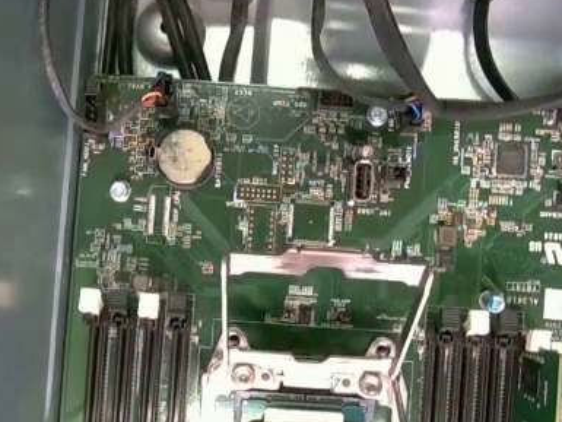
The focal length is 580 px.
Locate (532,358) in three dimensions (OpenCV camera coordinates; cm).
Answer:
(8.7, 5.1, 19.9)

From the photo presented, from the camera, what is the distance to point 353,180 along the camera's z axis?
20.6cm

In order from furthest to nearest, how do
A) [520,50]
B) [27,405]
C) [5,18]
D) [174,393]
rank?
[520,50]
[174,393]
[27,405]
[5,18]

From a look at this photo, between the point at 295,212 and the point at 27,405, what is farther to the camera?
the point at 295,212

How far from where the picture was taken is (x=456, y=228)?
0.710ft

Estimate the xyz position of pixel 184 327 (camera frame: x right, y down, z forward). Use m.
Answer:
(-0.035, 0.043, 0.209)

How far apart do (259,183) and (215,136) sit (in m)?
0.024

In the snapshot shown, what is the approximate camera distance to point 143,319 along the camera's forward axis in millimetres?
201

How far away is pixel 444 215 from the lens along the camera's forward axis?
0.718 feet

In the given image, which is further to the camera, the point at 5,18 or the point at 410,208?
the point at 410,208

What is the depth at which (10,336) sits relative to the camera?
0.569 feet

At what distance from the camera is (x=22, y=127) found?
0.174 metres

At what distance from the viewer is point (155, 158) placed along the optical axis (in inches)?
8.34

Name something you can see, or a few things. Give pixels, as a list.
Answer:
- cover (330, 262)

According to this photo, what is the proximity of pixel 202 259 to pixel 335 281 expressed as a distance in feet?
0.165

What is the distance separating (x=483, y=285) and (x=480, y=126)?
0.060 metres

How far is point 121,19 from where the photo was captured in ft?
0.770

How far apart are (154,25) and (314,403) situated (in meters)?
0.161
